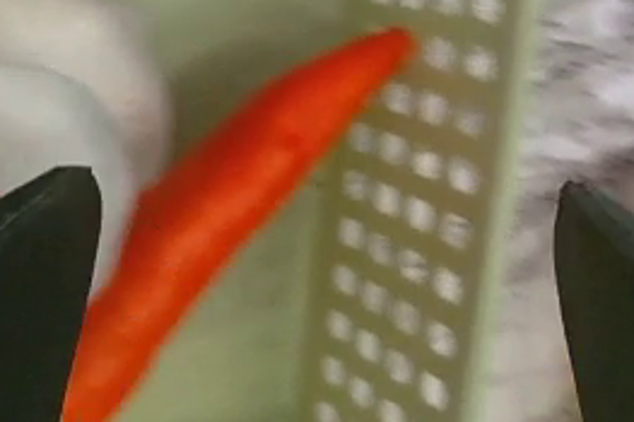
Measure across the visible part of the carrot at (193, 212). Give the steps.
Real size ≈ 2.6 cm
Edge pixels: (159, 184), (237, 248)
Size in the image = √((237 − 159)² + (248 − 184)²) = 101 px
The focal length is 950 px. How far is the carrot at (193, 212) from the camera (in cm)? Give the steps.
Distance = focal length × real size ÷ size in the image = 950 × 2.6 ÷ 101 = 24.5 cm
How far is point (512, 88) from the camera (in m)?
0.232
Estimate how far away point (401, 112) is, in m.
0.268
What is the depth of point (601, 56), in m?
0.362
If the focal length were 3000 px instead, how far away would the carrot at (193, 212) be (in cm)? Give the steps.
Distance = focal length × real size ÷ size in the image = 3000 × 2.6 ÷ 101 = 77.2 cm
